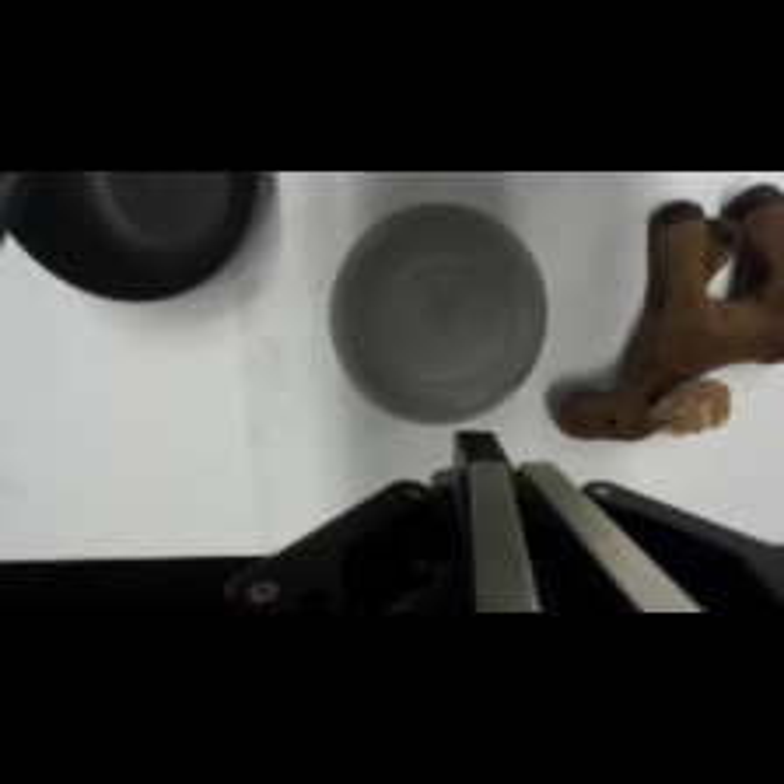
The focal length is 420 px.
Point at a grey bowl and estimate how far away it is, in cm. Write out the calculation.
Position in the image: (439, 313)
Endpoints: (390, 412), (487, 218)
Size in pixels = √((487 − 390)² + (412 − 218)²) = 217 px
Physical size ≈ 15.9 cm
Depth = focal length × physical size / size in pixels = 420 × 15.9 / 217 = 30.8 cm
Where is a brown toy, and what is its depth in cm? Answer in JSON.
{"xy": [663, 386], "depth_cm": 31.9}
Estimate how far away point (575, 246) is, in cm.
33.8
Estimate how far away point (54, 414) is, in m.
0.368
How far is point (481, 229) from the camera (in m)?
0.301
